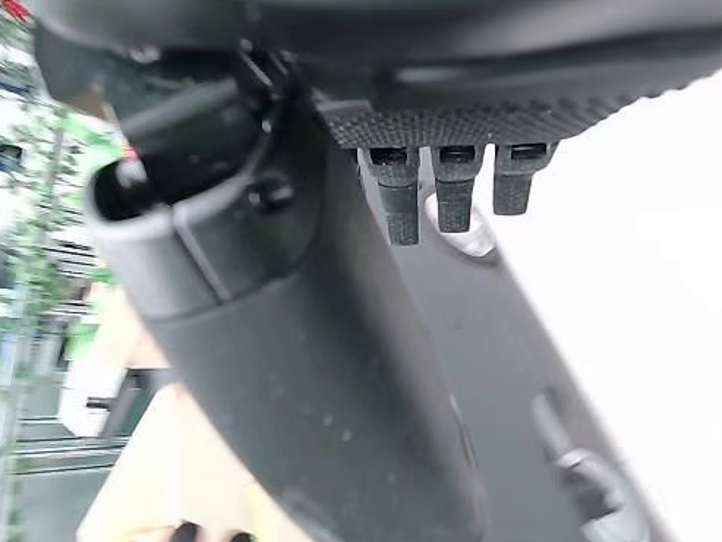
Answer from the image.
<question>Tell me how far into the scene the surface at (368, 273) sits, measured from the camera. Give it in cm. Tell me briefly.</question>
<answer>The surface at (368, 273) is at a depth of 7.3 cm.</answer>
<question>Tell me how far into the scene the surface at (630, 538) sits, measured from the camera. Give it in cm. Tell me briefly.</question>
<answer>The surface at (630, 538) is at a depth of 51.9 cm.</answer>
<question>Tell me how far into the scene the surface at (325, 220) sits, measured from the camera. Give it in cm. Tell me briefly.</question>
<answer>The surface at (325, 220) is at a depth of 6.5 cm.</answer>
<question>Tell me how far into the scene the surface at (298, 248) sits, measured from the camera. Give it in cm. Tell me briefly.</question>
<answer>The surface at (298, 248) is at a depth of 6.3 cm.</answer>
